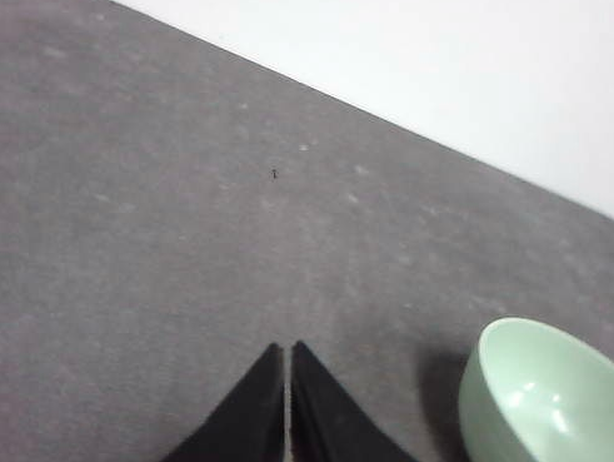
Can you tell me whether point (468, 164) or the green bowl at pixel (560, 430) is closer to the camera?
green bowl at pixel (560, 430)
Can you tell me whether point (488, 442) or point (151, 440) is closer to the camera?
point (151, 440)
Can you tell me whether point (149, 385) or point (39, 34) is closer to the camera?
point (149, 385)
How far away does point (530, 363) sit from the point where this was shot? Answer in meters. Round it. Number only.
0.35
